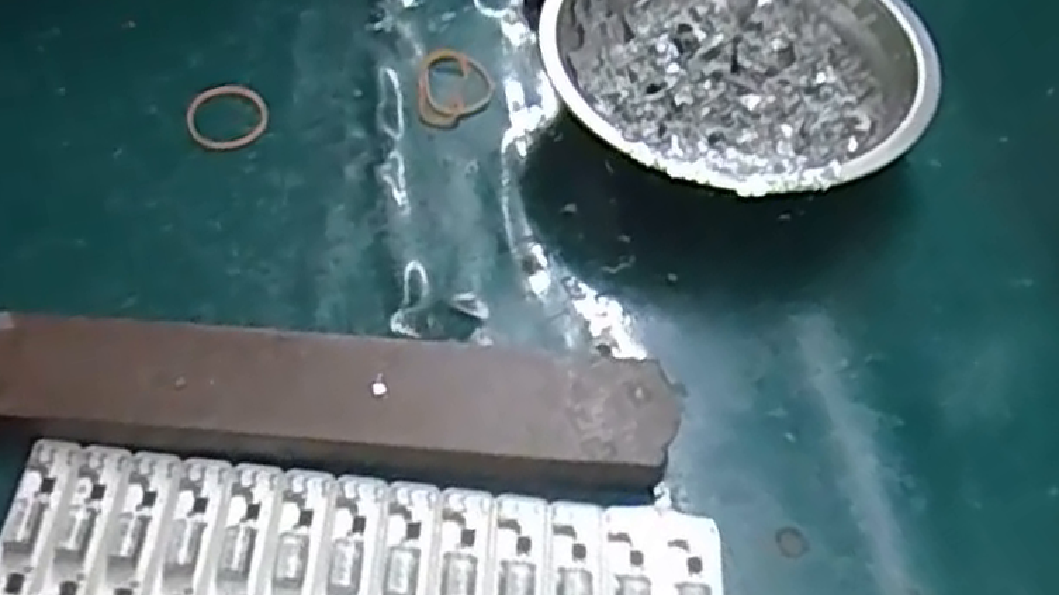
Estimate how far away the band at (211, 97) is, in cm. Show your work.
Edge pixels: (184, 117), (269, 117)
Real span ≈ 3.2 cm
Apparent span = 269 - 184 = 85 px
Focal length ≈ 1050 px
Distance = focal length * real span / apparent span = 1050 * 3.2 / 85 = 39.5 cm
